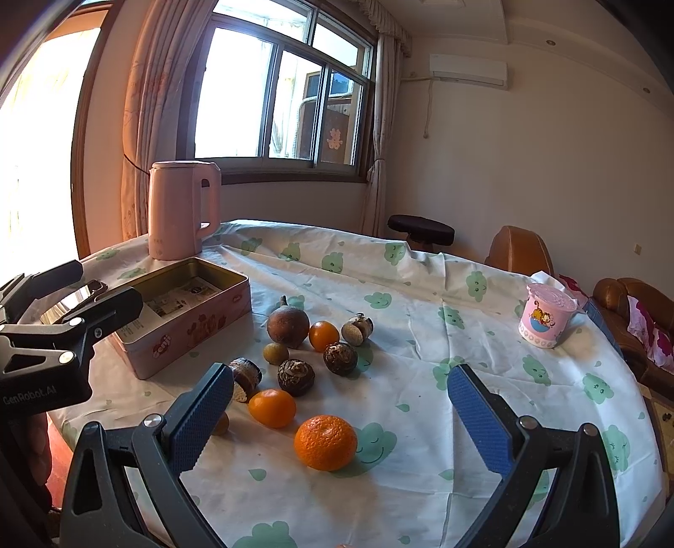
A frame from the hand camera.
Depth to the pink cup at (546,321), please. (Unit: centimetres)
31.8 cm

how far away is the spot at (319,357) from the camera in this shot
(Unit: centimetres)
28.8 cm

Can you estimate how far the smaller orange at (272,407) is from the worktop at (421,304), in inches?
12.6 in

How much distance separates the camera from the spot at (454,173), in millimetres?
2155 mm

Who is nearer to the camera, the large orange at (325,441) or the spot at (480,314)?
the large orange at (325,441)

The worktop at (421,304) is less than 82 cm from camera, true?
yes

